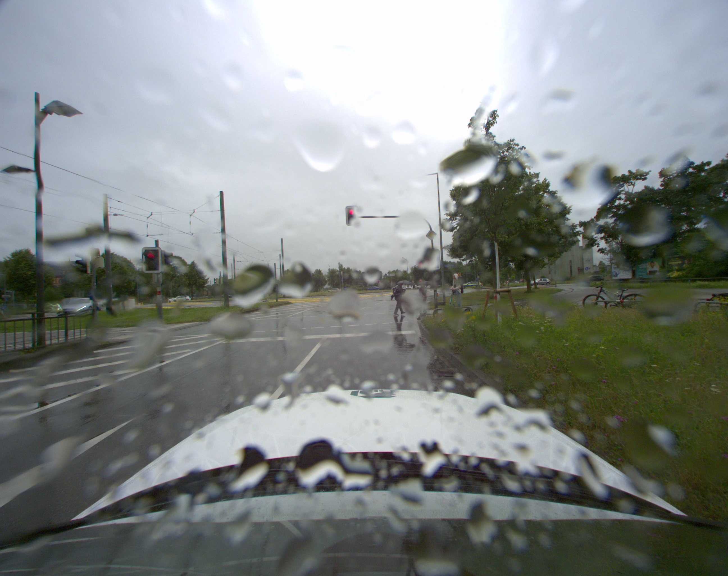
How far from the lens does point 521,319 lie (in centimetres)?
594

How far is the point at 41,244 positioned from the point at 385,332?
9.39 meters

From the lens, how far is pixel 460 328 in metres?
5.96

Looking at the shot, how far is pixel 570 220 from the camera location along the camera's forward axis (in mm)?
28462

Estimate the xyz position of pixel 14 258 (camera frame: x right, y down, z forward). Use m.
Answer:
(-67.57, -5.15, 51.89)

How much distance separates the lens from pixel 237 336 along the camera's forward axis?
879 centimetres

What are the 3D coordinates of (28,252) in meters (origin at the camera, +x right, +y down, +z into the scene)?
(-65.95, -6.40, 52.77)

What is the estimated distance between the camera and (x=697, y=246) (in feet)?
108

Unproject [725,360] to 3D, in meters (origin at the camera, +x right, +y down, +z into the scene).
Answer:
(4.64, 0.95, 3.55)

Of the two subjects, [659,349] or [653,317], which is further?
[653,317]

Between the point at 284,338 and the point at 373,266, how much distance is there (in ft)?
142

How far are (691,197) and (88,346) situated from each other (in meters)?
56.2

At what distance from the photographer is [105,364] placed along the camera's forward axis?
5.75 metres

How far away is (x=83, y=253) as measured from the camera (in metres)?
10.5

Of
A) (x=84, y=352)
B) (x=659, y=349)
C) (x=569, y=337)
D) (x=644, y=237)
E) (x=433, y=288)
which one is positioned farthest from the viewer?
(x=644, y=237)

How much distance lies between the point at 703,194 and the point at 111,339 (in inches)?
2219

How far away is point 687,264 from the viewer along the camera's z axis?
30418mm

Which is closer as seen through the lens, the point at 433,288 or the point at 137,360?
the point at 137,360

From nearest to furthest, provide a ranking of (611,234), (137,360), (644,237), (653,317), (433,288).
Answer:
(137,360)
(653,317)
(433,288)
(644,237)
(611,234)

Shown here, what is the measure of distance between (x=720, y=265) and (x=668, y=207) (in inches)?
441

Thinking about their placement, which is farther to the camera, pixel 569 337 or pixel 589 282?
pixel 589 282

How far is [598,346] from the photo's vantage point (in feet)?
12.9

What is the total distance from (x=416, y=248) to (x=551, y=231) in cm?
1894
